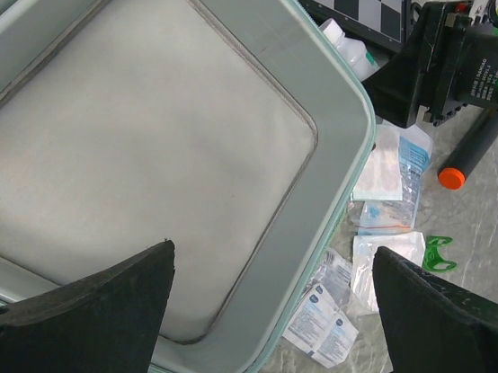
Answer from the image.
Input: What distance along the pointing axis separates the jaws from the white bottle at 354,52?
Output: About 26 cm
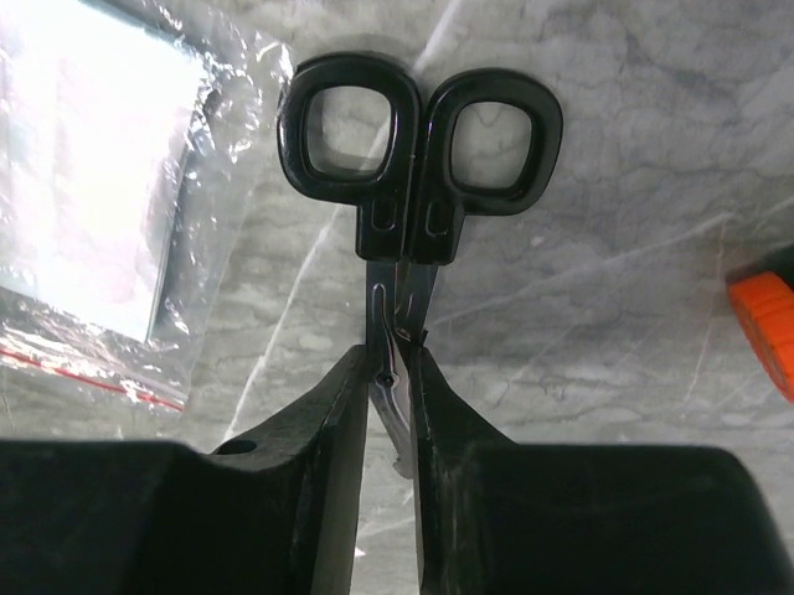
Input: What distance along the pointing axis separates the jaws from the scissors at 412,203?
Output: About 1 cm
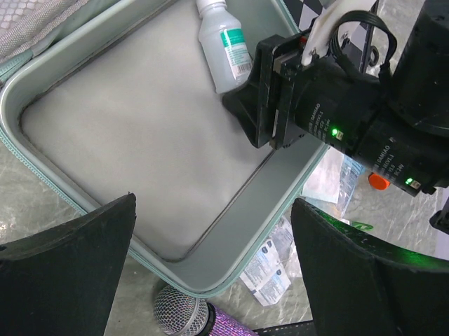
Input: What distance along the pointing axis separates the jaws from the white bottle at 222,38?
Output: About 20 cm
